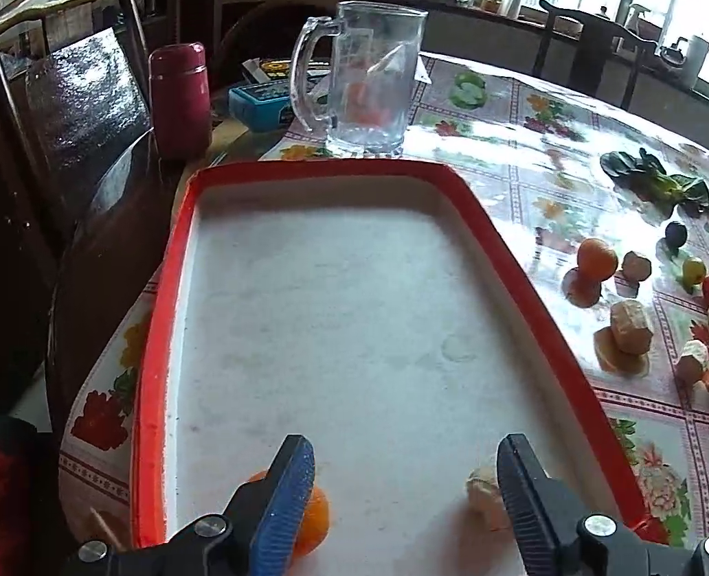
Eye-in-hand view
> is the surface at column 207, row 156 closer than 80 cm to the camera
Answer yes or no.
Yes.
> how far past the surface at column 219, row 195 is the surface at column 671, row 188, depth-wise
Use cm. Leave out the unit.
8.9
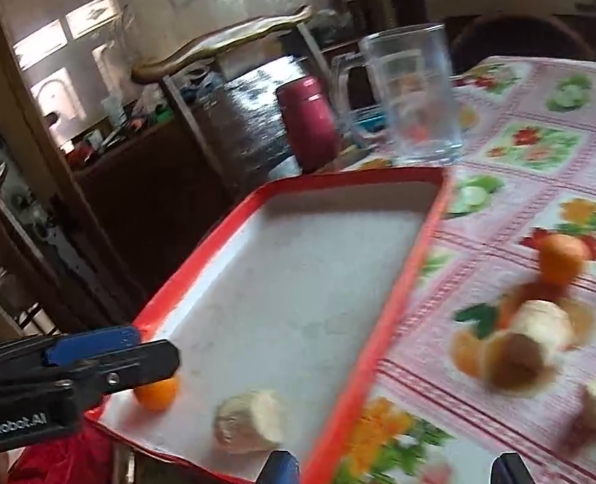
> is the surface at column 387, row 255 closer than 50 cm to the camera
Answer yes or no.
Yes.
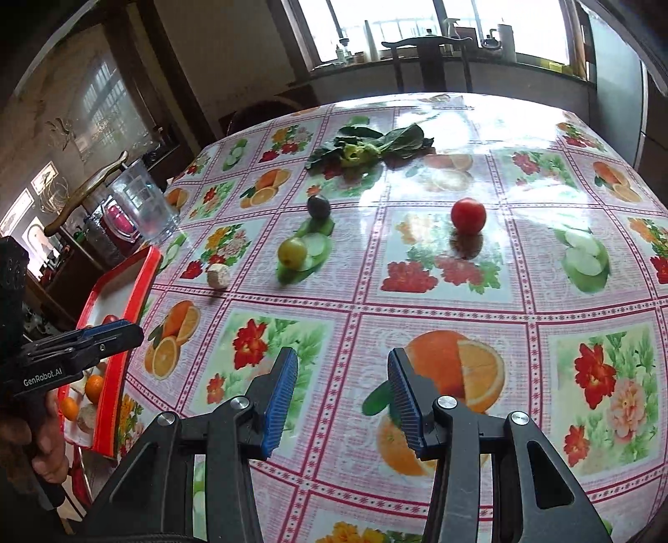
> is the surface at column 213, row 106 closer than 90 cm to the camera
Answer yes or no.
No.
